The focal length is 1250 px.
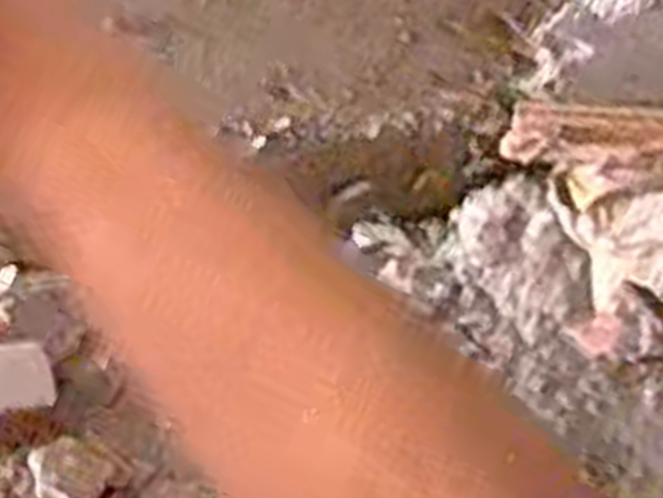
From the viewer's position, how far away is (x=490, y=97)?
588 millimetres

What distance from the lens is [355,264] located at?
0.716 metres

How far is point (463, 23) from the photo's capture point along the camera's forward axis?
536 millimetres

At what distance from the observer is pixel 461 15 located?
531mm

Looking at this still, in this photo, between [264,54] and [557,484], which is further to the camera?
[557,484]

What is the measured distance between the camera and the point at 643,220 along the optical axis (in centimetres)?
64.6

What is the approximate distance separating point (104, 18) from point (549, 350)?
322mm

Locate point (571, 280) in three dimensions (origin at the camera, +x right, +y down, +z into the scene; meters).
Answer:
(0.133, 0.018, 0.696)

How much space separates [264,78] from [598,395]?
26.9cm

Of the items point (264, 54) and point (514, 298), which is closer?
point (264, 54)

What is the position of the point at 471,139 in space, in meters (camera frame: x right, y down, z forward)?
(0.070, -0.055, 0.628)

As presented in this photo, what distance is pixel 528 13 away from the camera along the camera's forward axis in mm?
533

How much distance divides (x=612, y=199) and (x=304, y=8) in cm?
21.7

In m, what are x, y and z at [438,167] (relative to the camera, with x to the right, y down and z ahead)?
(0.057, -0.043, 0.671)

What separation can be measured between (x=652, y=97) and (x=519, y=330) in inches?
6.60

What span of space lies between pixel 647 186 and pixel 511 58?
124 millimetres

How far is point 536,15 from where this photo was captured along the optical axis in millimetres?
532

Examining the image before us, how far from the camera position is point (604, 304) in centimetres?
68.2

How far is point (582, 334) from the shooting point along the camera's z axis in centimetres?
69.4

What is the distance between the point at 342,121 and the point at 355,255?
14.1cm
